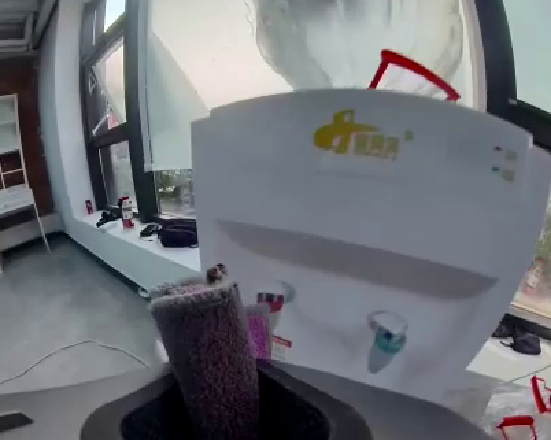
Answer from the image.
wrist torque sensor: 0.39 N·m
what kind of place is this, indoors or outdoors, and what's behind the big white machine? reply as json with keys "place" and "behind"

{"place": "indoors", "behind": "windows"}

What's the camera depth reading for the spot seen at [209, 368] in centimeters? Reply in plain English.

The camera is 5.6 cm from the spot seen at [209, 368].

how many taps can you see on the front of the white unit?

two taps

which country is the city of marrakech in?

morocco

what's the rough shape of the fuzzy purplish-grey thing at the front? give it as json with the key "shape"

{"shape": "cylinder"}

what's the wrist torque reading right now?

0.39 N·m

